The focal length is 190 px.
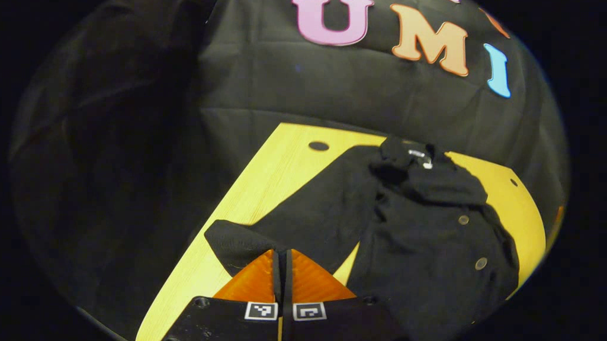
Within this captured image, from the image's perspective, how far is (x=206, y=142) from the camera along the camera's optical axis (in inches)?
29.73

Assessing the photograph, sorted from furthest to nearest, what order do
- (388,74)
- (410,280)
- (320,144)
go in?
(388,74) > (320,144) > (410,280)

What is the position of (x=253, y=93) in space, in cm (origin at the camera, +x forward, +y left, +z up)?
(70.4, 20.4, 36.8)

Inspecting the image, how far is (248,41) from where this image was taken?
1.906 ft

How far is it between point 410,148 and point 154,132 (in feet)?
2.577

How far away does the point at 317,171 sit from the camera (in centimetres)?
35.8

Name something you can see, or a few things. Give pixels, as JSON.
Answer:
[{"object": "button placket", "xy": [469, 243]}]

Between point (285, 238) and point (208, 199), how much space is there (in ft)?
2.357

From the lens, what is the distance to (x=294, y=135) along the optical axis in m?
0.490

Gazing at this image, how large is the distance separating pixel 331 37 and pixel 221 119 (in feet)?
1.999

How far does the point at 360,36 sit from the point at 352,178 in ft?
2.021

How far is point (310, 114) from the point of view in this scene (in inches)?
28.76

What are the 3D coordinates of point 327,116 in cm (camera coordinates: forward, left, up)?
(72.4, -9.8, 24.3)

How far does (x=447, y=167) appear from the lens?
16.29 inches

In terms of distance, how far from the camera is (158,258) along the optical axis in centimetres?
42.0

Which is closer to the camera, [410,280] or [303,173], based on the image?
[410,280]

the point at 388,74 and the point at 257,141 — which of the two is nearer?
the point at 388,74

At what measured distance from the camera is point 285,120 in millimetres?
759
